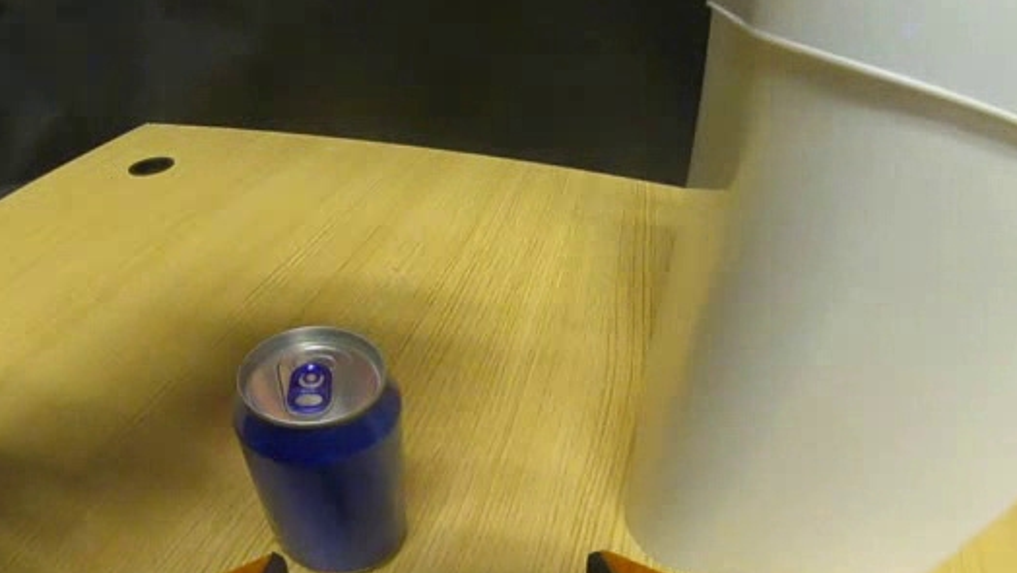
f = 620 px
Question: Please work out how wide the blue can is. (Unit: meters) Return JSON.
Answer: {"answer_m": 0.05}

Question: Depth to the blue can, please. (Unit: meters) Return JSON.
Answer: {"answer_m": 0.21}

